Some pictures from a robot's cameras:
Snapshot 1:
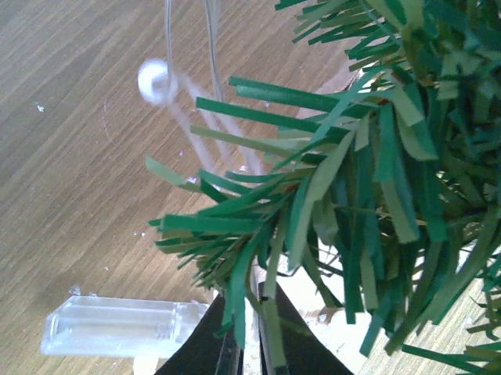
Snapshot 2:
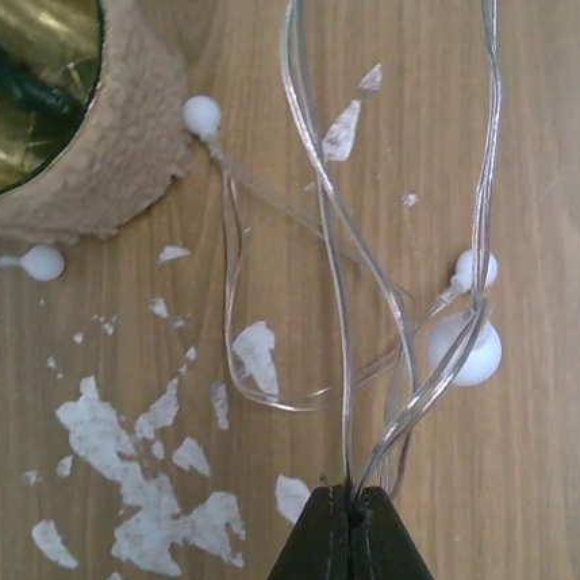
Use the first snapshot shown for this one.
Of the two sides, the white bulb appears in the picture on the left.
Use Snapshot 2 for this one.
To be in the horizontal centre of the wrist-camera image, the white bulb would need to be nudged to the right.
